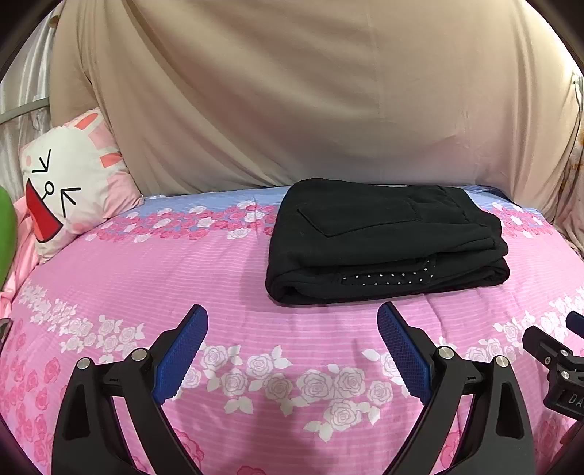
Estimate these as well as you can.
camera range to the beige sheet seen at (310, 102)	32.9 centimeters.
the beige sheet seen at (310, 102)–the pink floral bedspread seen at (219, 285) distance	32.0 centimeters.
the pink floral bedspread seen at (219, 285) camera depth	24.4 centimeters.
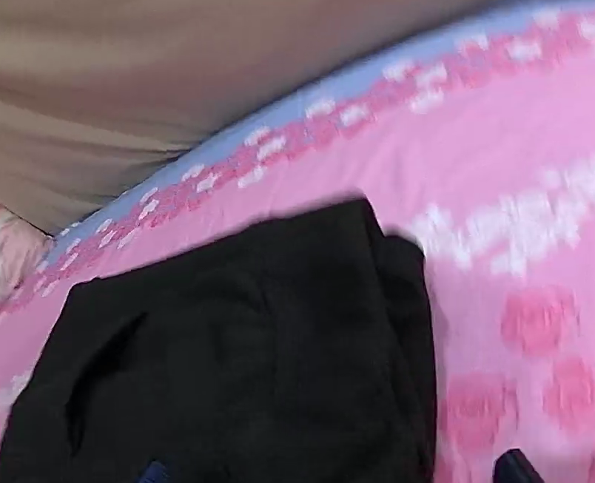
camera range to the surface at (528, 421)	15.9 centimeters.
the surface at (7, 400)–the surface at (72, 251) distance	31.9 centimeters.
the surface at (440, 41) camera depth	53.0 centimeters.
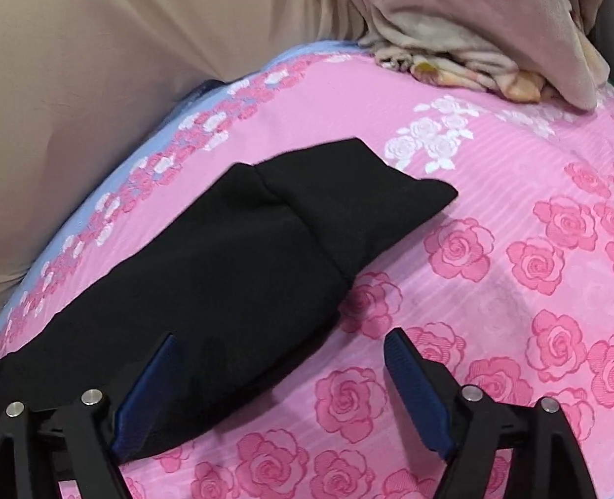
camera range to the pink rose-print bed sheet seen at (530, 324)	9.6 centimeters.
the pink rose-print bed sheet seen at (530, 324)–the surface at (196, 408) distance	15.2 centimeters.
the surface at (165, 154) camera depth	38.7 centimeters.
